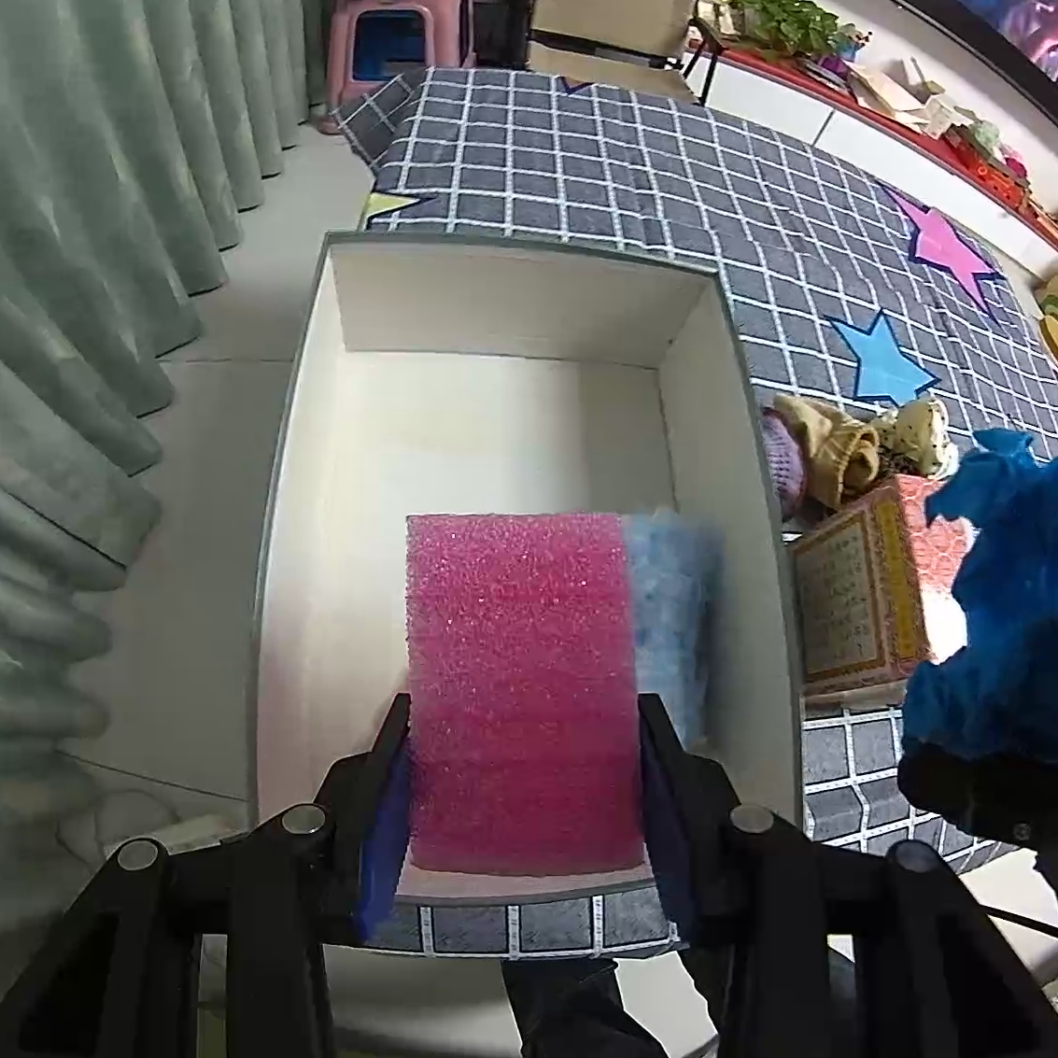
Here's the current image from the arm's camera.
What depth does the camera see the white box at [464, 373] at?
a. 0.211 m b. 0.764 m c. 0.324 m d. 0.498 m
c
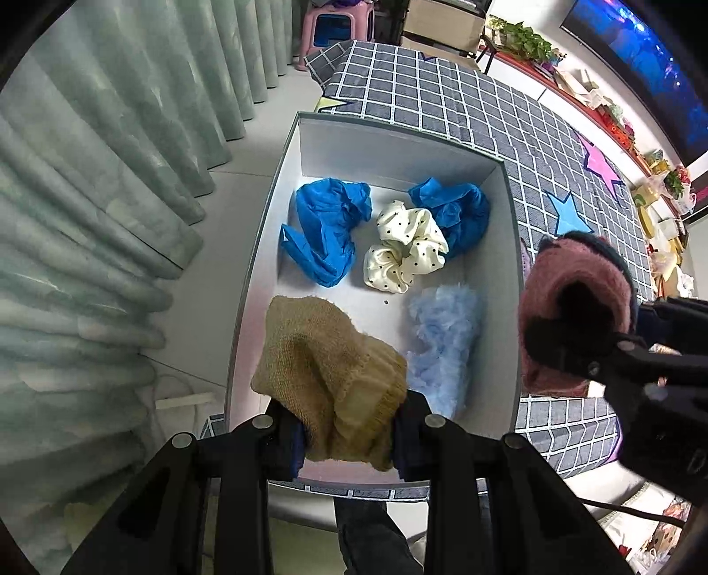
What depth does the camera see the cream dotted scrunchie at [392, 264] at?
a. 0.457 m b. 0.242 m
b
